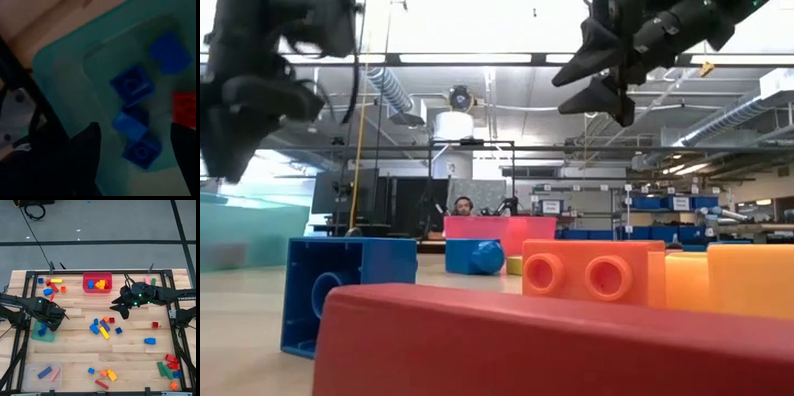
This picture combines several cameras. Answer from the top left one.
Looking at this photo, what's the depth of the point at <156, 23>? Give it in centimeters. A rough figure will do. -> 16 centimeters
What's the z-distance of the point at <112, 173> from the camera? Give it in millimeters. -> 232 millimeters
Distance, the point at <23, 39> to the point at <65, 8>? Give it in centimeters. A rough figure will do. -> 6 centimeters
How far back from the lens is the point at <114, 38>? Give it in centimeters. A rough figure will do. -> 18 centimeters
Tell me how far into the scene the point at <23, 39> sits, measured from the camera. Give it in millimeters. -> 214 millimeters
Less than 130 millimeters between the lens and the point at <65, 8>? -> nope
